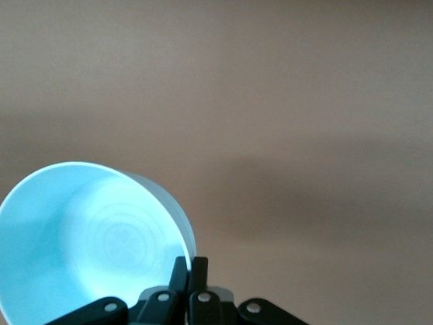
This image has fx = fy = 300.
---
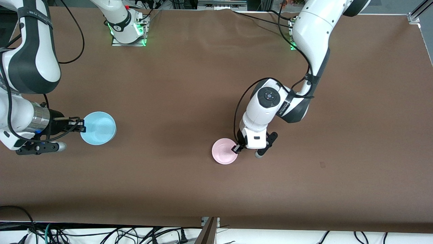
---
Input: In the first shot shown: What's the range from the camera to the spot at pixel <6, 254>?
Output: Close to 16.5 centimetres.
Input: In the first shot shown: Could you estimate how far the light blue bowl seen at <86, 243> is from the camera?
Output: Roughly 19.5 centimetres from the viewpoint.
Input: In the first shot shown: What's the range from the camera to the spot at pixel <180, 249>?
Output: 18.4 centimetres.
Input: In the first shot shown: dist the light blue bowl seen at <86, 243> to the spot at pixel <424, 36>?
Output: Estimated: 45.3 centimetres.
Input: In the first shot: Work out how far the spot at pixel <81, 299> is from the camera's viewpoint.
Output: That's 18.9 centimetres.
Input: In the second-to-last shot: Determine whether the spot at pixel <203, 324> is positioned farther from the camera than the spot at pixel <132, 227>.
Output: No.
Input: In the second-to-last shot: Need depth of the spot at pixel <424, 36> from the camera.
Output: That's 38.4 centimetres.
